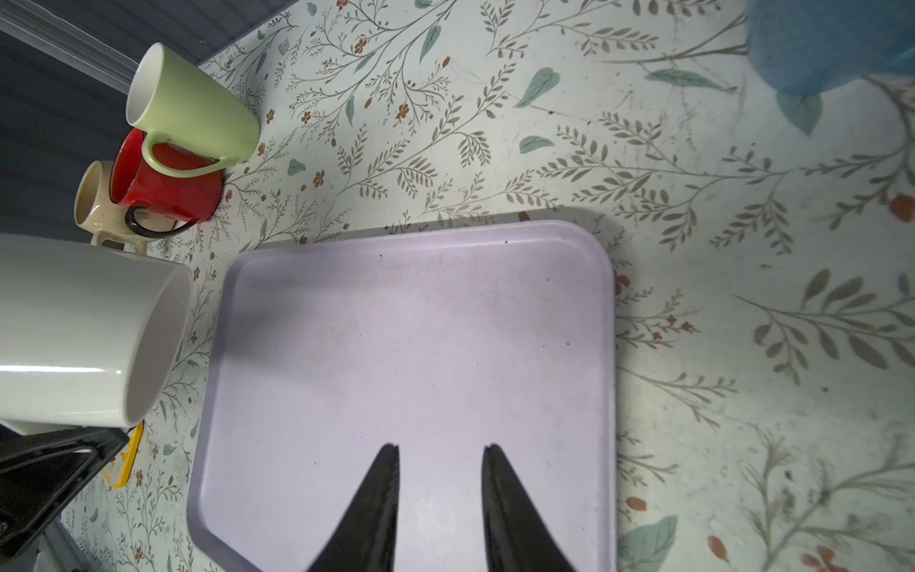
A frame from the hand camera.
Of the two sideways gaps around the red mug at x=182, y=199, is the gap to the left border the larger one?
no
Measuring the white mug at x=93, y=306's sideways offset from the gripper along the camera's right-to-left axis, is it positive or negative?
positive
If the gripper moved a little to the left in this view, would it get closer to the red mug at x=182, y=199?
yes
